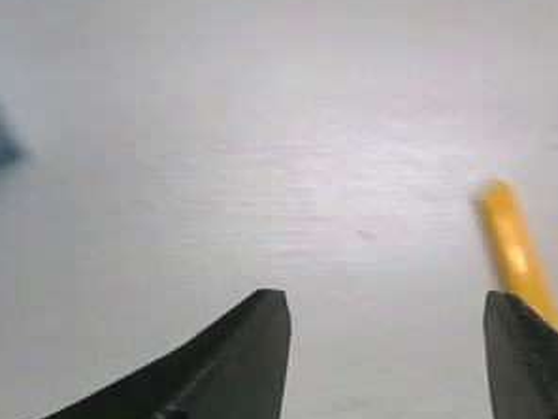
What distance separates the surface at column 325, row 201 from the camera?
Around 278 millimeters
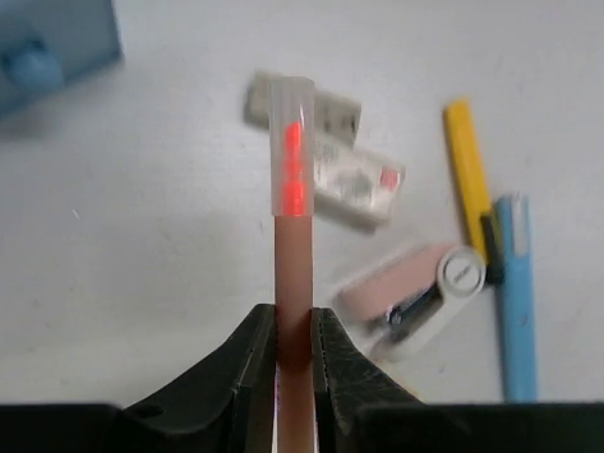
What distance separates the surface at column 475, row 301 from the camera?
Around 267 millimeters
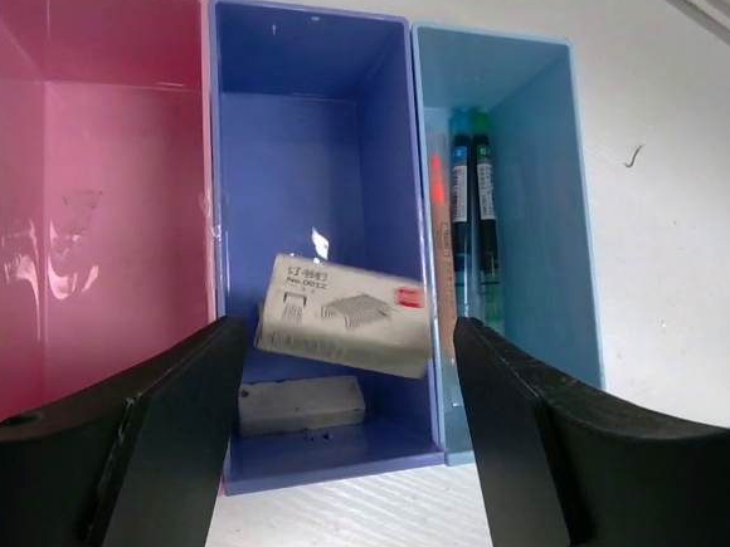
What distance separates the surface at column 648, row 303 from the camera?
Around 292 millimeters
